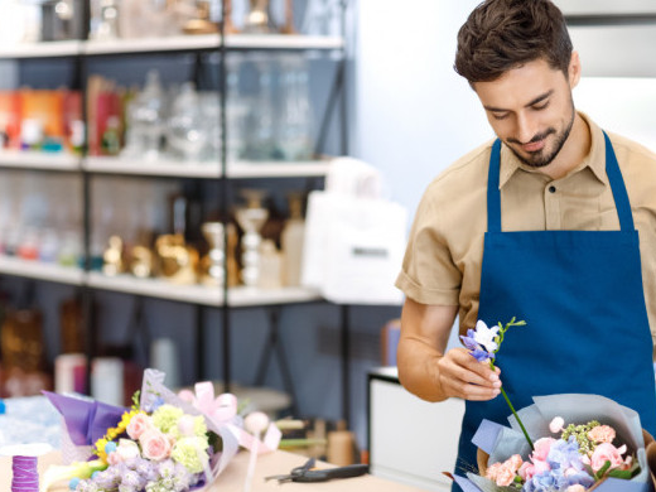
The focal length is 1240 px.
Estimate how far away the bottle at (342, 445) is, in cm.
429.3
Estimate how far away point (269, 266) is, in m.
4.477
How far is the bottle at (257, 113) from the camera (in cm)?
452.3
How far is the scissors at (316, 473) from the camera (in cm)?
211.3
